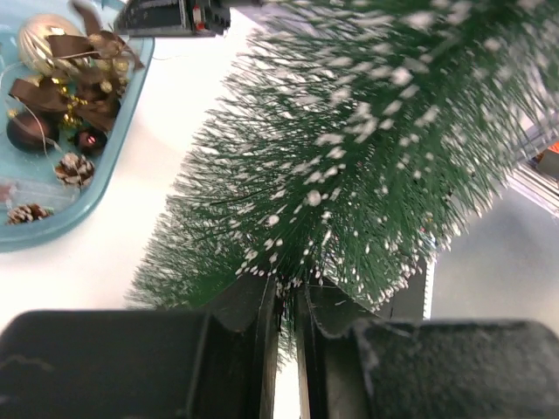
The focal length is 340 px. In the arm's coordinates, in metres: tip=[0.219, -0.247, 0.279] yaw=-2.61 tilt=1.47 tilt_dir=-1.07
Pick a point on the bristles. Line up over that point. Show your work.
Bristles: at (349, 157)
Spot straight below the gripper: (286, 253)
Gap right in the image ≈ -0.002 m
Gap up in the image ≈ 0.006 m
Image right, in the arm's axes = (cos(yaw), sin(yaw)) = (cos(-2.61), sin(-2.61)) = (-0.862, -0.507)
Image up, in the arm's axes = (-sin(yaw), cos(yaw)) = (0.507, -0.862)
Move = gap right × image right + gap up × image up = -0.002 × (-0.862, -0.507) + 0.006 × (0.507, -0.862) = (0.005, -0.004) m
New position = tip + move = (0.219, -0.247) + (0.005, -0.004) = (0.224, -0.251) m
Length of the move = √(0.005² + (-0.004)²) = 0.006 m
Lined up before the move (within 0.02 m)? 0.006 < 0.02, so yes
